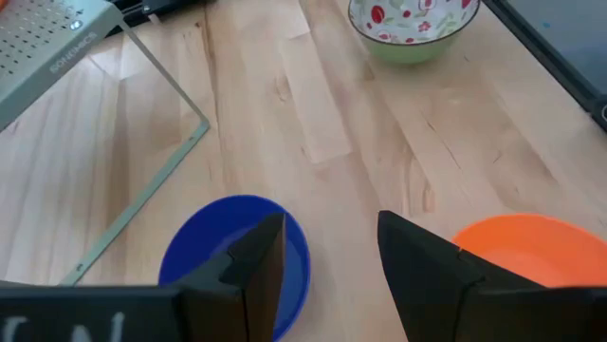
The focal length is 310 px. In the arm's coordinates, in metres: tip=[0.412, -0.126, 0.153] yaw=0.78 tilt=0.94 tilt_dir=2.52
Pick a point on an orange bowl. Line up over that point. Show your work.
Orange bowl: at (532, 243)
Going straight down, the gripper lands at: (364, 303)
Offset right in the image ≈ 0.118 m
Offset up in the image ≈ 0.030 m
Image right, in the arm's axes = (cos(yaw), sin(yaw)) = (cos(0.78), sin(0.78)) = (0.711, 0.703)
Image up, in the arm's axes = (-sin(yaw), cos(yaw)) = (-0.703, 0.711)
Move = offset right · image right + offset up · image up = 0.118 · (0.711, 0.703) + 0.030 · (-0.703, 0.711) = (0.063, 0.104) m
Target = tip + move = (0.412, -0.126) + (0.063, 0.104) = (0.475, -0.022) m
Length of the move = √(0.063² + 0.104²) = 0.122 m
Already lined up (within 0.02 m)? 0.122 ≥ 0.02, so no
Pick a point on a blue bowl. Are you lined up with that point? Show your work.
Blue bowl: at (226, 218)
Going straight down, the gripper lands at: (364, 303)
Offset right in the image ≈ -0.109 m
Offset up in the image ≈ 0.067 m
Image right, in the arm's axes = (cos(yaw), sin(yaw)) = (cos(0.78), sin(0.78)) = (0.711, 0.703)
Image up, in the arm's axes = (-sin(yaw), cos(yaw)) = (-0.703, 0.711)
Move = offset right · image right + offset up · image up = -0.109 · (0.711, 0.703) + 0.067 · (-0.703, 0.711) = (-0.125, -0.029) m
Target = tip + move = (0.412, -0.126) + (-0.125, -0.029) = (0.287, -0.155) m
Length of the move = √((-0.125)² + (-0.029)²) = 0.128 m
Lined up (within 0.02 m)? 0.128 ≥ 0.02, so no
